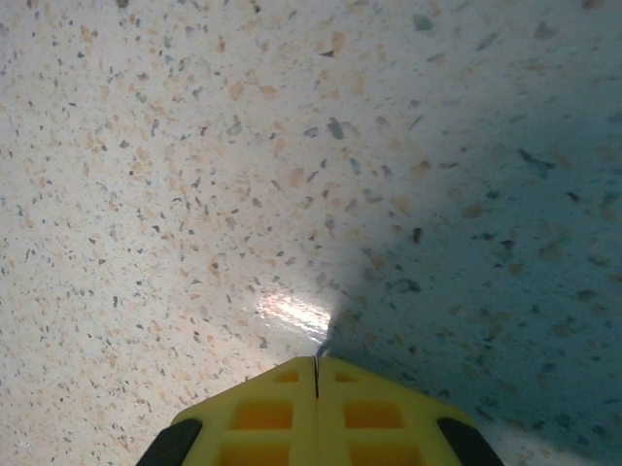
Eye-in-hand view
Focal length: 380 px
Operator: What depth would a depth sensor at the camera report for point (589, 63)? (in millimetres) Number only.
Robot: 64
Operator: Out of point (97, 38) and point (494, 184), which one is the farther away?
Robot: point (97, 38)
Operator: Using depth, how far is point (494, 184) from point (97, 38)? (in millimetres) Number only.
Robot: 113
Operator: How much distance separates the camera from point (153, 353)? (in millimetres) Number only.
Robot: 127
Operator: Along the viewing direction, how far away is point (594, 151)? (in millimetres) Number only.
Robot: 66
